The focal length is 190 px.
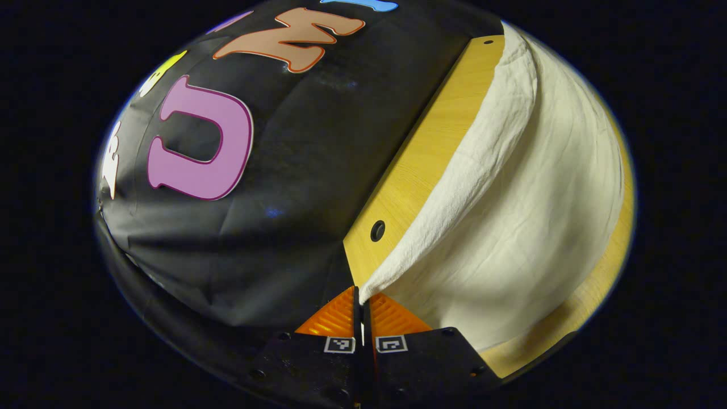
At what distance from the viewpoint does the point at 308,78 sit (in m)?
0.281

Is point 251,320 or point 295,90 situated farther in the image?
point 251,320

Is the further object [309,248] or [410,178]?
[309,248]

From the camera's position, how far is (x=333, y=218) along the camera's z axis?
0.488 m

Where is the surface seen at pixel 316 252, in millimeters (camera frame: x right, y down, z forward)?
(-132, 145, 499)

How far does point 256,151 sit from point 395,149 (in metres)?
0.339

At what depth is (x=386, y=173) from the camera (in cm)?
46.2

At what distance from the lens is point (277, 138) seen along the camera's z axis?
332 millimetres

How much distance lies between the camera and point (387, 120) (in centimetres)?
39.4

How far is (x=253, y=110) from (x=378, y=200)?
14.94 inches

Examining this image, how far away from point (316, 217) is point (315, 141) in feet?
0.714

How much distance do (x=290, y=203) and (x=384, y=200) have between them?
22.6 cm

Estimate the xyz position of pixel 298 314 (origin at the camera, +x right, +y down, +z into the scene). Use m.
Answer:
(-0.214, 0.403, 0.485)

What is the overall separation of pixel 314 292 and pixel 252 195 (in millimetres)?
382

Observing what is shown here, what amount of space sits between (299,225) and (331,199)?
0.381 ft

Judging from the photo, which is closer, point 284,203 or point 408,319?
point 408,319

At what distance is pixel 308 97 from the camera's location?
1.009 ft

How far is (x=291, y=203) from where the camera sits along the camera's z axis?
41.8 cm

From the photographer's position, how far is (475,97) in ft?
0.813

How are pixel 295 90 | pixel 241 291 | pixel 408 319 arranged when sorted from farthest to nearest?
pixel 241 291
pixel 295 90
pixel 408 319

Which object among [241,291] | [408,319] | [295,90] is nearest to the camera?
[408,319]

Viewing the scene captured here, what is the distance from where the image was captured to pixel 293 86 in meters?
0.281

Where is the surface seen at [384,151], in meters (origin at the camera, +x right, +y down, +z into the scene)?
(0.057, -0.163, 0.440)
